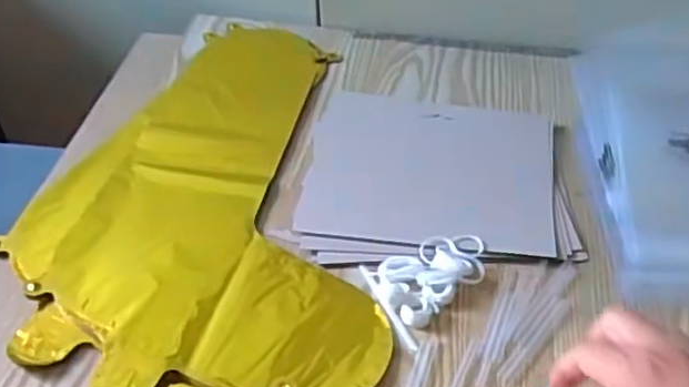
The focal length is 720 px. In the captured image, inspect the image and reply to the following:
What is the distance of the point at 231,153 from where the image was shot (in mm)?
618

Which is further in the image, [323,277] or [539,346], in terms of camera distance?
[323,277]

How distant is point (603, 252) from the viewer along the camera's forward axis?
1.729 ft

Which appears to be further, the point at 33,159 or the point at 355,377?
the point at 33,159

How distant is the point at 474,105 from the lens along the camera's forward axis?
26.45 inches

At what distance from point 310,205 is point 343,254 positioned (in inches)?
2.30

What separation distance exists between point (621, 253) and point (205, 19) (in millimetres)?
489

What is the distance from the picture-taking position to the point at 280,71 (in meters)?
0.70

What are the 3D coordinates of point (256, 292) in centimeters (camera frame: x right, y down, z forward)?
(-6.1, 6.8, 50.2)

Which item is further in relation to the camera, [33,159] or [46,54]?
[46,54]

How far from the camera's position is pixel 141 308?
1.605ft

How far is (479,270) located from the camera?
506 millimetres

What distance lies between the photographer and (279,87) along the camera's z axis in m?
0.69

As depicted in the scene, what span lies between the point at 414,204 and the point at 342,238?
69 millimetres

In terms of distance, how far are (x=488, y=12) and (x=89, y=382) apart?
0.56 metres

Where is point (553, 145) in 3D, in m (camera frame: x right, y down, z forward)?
(0.177, -0.040, 0.606)

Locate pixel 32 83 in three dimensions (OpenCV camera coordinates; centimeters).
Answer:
(-43.3, -15.2, 102.3)

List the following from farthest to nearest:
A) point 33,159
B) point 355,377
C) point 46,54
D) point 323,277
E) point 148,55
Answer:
point 46,54 → point 148,55 → point 33,159 → point 323,277 → point 355,377

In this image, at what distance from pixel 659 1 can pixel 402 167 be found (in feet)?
1.12

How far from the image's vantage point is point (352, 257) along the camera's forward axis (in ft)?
1.73

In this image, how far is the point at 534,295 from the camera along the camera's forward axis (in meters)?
0.50

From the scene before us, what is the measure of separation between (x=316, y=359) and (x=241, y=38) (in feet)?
1.29

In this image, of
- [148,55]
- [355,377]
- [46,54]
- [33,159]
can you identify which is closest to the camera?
[355,377]
